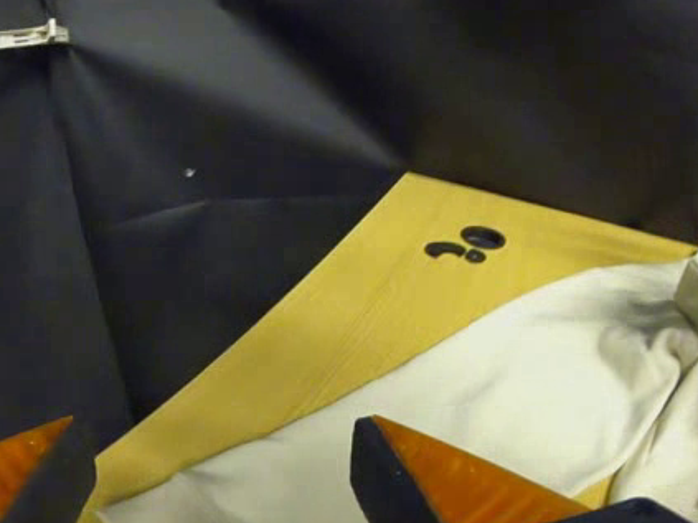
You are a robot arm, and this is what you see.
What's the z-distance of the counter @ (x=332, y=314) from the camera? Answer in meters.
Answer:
0.46 meters.
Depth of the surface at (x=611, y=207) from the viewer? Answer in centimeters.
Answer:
62 centimeters.
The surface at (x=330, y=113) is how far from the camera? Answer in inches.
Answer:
26 inches.
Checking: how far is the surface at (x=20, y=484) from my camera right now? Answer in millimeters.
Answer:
97 millimeters.
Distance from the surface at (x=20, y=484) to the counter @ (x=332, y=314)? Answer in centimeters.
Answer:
37 centimeters.
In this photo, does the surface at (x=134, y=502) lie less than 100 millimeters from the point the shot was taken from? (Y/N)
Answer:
N.
